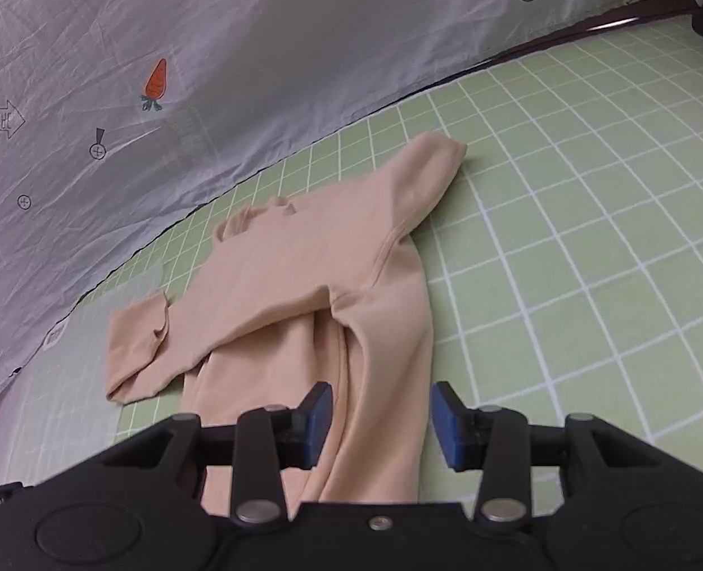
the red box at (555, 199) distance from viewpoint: red box not found
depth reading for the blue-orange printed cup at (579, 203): no blue-orange printed cup in this image
can see the garment: true
